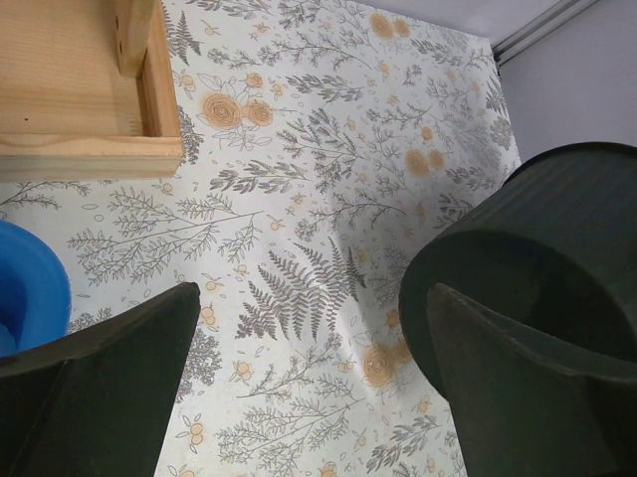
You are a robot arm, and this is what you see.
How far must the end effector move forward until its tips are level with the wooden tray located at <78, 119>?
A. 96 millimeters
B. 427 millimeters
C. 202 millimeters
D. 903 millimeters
C
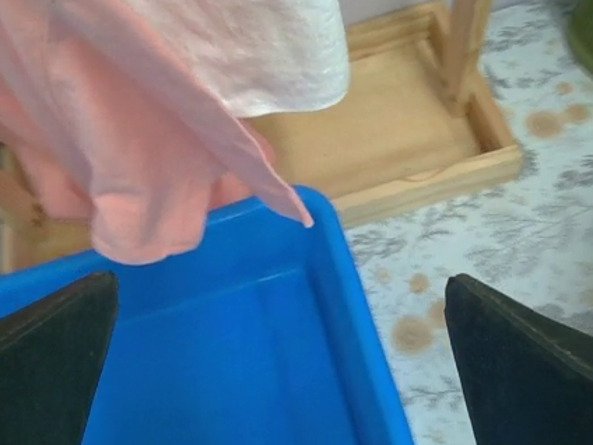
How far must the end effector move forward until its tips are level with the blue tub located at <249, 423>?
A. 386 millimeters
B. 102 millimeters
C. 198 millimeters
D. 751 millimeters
B
